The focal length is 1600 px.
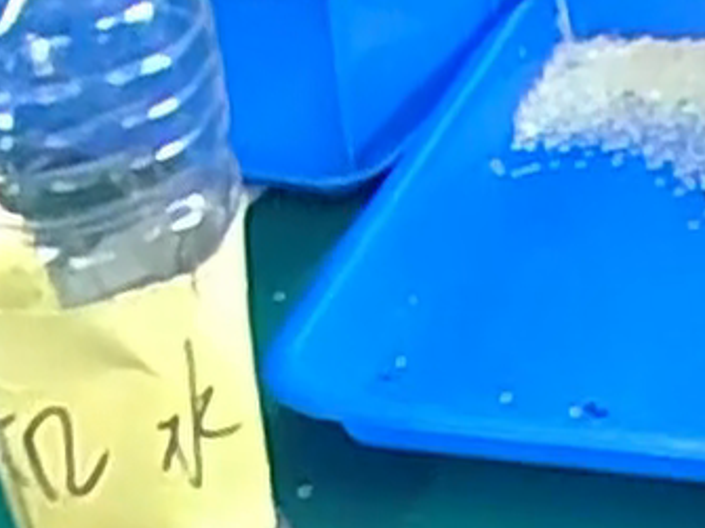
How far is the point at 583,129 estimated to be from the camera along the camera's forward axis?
62.3 cm

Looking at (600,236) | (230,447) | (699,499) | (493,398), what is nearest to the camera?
(230,447)

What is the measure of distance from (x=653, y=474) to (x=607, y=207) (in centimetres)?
16.3

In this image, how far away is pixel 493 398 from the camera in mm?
483

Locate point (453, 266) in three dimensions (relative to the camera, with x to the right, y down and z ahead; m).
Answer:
(0.035, 0.001, 0.549)

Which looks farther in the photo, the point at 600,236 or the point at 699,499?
the point at 600,236

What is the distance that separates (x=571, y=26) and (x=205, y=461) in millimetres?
394

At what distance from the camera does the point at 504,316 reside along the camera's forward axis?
1.665 ft

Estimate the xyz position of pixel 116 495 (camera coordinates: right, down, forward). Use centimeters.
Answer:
(-4.9, 4.9, 34.0)

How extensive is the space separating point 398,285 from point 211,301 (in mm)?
196

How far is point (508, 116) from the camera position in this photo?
641 mm

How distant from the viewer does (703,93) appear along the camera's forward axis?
644 mm

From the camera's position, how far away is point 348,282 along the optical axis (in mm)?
528

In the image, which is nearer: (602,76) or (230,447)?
(230,447)

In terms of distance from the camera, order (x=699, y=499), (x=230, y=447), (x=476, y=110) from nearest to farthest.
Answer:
(x=230, y=447) → (x=699, y=499) → (x=476, y=110)

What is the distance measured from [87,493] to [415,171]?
0.898 ft

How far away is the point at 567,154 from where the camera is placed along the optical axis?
2.008 ft

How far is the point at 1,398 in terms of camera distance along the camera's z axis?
12.85 inches

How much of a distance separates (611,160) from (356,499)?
0.681ft

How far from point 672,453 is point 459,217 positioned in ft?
0.571

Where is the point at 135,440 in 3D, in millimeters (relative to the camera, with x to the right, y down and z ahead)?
(-44, 36, 334)

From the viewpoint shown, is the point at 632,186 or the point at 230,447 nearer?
the point at 230,447

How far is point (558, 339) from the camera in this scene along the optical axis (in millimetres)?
496
